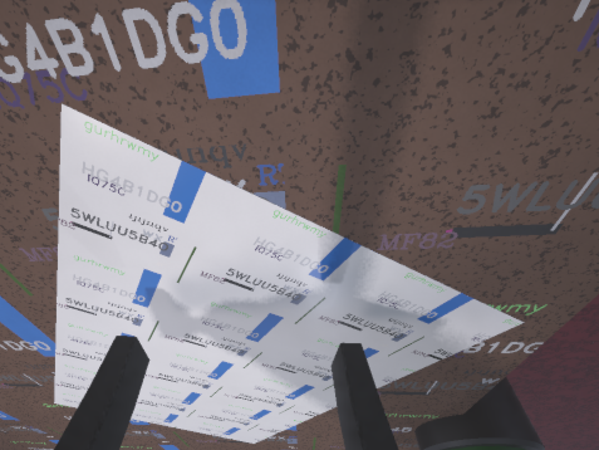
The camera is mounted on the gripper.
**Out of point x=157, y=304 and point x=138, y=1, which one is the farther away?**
I think point x=157, y=304.

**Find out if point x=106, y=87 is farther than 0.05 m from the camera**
Yep

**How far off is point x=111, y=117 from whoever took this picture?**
Point x=111, y=117 sits about 0.082 m away.

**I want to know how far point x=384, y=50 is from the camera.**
Around 0.079 m.

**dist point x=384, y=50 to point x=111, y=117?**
Somewhere around 0.076 m.

